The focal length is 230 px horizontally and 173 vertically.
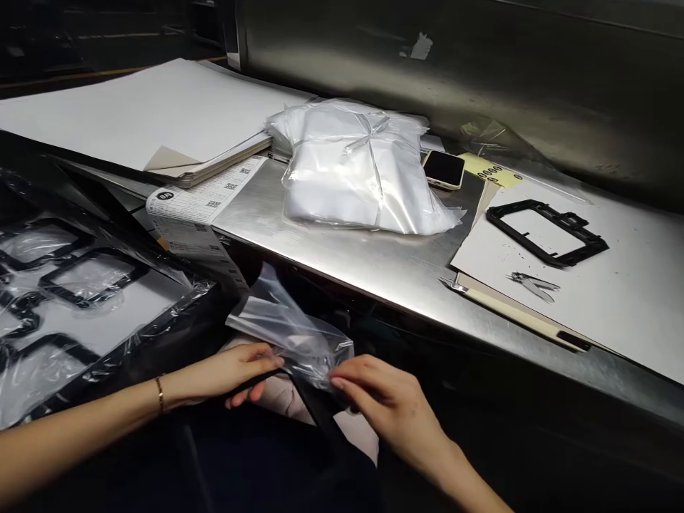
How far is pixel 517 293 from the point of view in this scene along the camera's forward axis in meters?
0.30

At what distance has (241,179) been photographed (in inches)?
11.93

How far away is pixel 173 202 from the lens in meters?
0.24

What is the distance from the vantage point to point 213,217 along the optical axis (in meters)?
0.25

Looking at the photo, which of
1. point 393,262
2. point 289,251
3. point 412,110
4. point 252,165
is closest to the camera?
point 289,251

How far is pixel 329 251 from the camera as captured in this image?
0.27 m

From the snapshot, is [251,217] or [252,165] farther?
[252,165]

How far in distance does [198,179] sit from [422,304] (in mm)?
327

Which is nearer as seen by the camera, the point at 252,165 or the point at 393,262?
the point at 393,262

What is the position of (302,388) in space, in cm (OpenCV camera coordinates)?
(-4.2, 18.1, 23.4)

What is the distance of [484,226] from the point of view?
37.3 centimetres

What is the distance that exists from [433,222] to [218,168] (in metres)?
0.30

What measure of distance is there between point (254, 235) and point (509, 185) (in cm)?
48.6

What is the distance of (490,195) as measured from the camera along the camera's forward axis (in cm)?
43.8

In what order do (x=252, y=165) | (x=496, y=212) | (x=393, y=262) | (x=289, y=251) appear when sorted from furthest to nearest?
(x=496, y=212), (x=252, y=165), (x=393, y=262), (x=289, y=251)

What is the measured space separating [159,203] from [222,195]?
0.08 metres

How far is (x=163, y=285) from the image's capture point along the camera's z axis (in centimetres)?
41.6

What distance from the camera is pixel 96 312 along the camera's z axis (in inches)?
13.69

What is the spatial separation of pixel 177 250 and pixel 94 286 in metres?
0.24

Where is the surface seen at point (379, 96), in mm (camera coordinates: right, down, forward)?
(82, -480, 515)

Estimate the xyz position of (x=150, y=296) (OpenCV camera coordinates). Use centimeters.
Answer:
(-38.0, 10.7, 39.4)

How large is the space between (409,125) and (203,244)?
458mm
